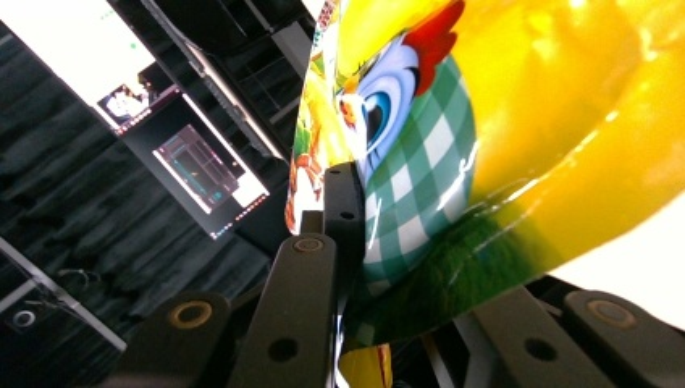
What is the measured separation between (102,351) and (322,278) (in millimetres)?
2462

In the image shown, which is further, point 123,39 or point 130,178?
point 130,178

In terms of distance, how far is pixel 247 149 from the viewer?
169.7 cm

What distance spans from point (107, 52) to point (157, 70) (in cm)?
20.0

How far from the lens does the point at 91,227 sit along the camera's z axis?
1.847m

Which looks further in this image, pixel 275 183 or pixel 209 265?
pixel 209 265

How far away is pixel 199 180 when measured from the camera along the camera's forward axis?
163.9 cm

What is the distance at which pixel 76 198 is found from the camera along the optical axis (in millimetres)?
1813

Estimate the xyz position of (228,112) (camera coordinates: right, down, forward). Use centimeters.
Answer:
(-52.8, -37.9, 162.5)

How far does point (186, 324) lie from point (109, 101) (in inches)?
70.79

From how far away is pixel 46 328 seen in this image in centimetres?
185.3

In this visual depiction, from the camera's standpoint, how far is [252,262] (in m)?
2.094

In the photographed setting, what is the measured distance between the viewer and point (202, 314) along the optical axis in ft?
0.206

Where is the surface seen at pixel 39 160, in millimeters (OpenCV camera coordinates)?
(-1527, -168, 1753)

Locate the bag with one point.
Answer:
(451, 162)

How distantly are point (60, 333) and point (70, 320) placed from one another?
8.5 cm

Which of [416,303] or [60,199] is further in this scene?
[60,199]

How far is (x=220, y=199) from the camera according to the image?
166.8 centimetres
